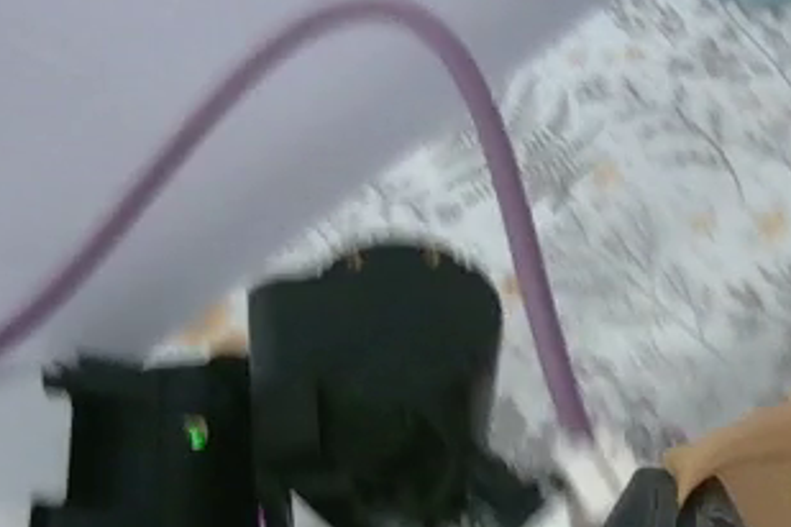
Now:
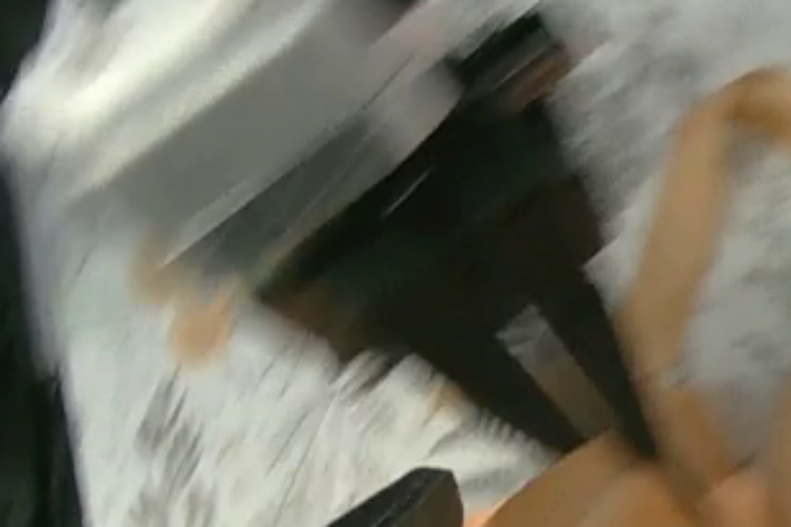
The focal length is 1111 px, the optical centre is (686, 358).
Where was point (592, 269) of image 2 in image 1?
moved
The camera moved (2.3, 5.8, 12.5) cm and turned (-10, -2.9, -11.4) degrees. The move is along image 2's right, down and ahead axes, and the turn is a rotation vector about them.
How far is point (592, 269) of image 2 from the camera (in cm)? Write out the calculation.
In image 1: it moved, so can't triangulate
Estimated depth ≈ 22.0 cm
